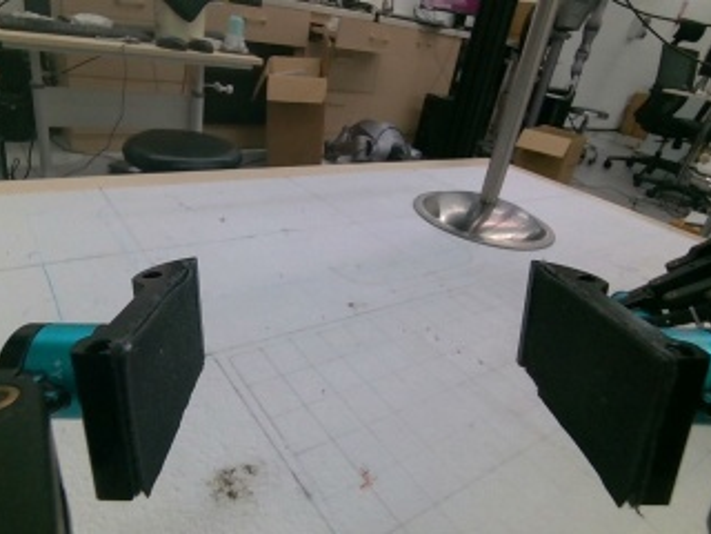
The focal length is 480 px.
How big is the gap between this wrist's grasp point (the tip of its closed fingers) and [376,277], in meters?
0.26

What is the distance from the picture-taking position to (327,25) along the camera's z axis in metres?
2.62

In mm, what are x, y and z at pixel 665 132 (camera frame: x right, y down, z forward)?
(2183, -952, 3583)

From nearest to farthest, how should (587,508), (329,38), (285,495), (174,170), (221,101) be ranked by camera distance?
(285,495) → (587,508) → (174,170) → (221,101) → (329,38)

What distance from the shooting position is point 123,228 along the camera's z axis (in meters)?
0.36

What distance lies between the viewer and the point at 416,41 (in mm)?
3093

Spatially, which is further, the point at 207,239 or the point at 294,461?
the point at 207,239

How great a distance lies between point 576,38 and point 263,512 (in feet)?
13.97

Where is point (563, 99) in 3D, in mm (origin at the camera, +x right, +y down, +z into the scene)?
(1465, -1191, 3540)

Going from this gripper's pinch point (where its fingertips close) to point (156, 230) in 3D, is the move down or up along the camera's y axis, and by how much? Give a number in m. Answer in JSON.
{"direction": "up", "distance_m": 0.037}

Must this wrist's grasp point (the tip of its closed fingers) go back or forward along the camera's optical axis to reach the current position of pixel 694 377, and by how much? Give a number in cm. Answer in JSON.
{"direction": "back", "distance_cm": 4.5}

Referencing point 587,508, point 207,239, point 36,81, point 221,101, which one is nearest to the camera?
point 587,508

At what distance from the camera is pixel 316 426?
0.23 metres

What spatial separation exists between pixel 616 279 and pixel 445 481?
1.042 ft

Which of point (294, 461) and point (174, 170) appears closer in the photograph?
point (294, 461)

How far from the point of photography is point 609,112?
4043 millimetres

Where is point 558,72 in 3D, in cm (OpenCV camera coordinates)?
(148.1, -142.6, 365.3)

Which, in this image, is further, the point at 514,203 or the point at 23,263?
the point at 514,203

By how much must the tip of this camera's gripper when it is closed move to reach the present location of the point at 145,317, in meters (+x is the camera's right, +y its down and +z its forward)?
(-0.033, 0.000, -0.041)

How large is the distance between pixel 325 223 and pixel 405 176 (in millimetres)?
220

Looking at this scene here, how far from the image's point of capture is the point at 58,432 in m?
0.19

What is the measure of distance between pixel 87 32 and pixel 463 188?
1.42 meters

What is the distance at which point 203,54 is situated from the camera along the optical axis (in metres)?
1.51

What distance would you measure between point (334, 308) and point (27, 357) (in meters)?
0.25

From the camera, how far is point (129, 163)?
118.4cm

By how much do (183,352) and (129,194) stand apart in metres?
0.39

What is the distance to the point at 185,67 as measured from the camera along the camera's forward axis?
202.7 centimetres
